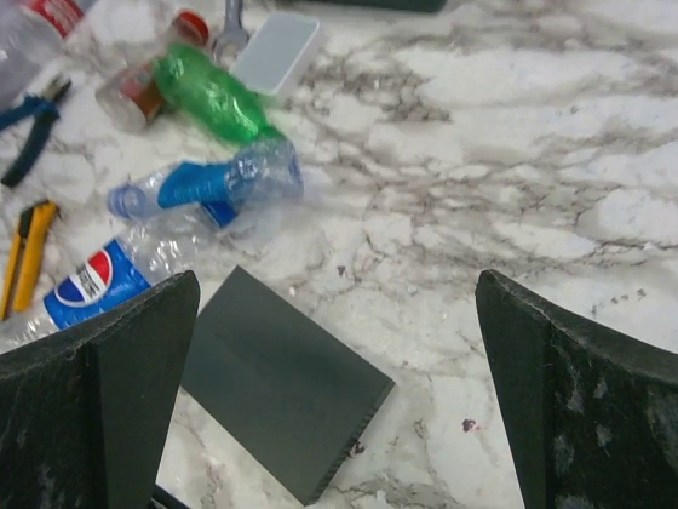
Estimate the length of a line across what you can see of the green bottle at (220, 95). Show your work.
Actual size ≈ 5.4 cm
Edge pixels: (199, 123), (234, 79)
Apparent size = √((234 − 199)² + (123 − 79)²) = 56 px
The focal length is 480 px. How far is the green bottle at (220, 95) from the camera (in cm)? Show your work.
Depth = focal length × actual size / apparent size = 480 × 5.4 / 56 = 46.3 cm
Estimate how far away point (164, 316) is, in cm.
12.4
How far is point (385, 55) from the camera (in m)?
0.489
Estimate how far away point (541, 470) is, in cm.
9.9
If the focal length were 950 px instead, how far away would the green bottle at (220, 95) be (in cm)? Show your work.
Depth = focal length × actual size / apparent size = 950 × 5.4 / 56 = 91.6 cm
